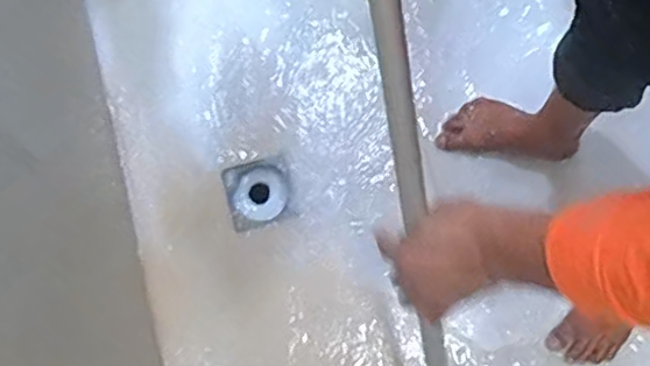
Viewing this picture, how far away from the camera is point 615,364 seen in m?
1.165

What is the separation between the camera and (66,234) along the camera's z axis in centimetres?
127.4

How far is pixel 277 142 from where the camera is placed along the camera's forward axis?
129.5 cm

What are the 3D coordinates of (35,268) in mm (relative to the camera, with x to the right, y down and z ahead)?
(-490, 145, 1223)

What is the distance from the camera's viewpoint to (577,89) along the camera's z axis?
1046 millimetres

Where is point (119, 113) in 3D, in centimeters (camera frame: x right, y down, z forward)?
(-37.2, -12.6, 130.4)

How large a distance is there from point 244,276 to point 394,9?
832 mm

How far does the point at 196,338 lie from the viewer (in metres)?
1.221

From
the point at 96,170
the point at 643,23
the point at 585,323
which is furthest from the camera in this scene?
the point at 96,170

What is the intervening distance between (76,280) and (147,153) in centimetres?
25.4

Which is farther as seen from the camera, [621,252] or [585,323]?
[585,323]

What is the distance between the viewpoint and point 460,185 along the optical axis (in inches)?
48.49

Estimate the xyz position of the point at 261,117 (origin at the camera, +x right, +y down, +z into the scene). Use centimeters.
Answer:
(-11.5, -12.0, 130.1)

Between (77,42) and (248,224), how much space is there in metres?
0.459

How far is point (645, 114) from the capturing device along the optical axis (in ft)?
3.254

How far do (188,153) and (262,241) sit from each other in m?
0.209

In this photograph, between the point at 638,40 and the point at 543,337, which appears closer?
the point at 638,40

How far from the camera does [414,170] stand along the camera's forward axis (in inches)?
22.96

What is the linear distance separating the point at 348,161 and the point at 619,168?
45.9cm

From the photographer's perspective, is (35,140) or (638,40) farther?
(35,140)

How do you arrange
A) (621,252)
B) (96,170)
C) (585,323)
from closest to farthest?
(621,252) → (585,323) → (96,170)

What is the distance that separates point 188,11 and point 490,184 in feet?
2.133

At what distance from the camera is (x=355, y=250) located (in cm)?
124.5
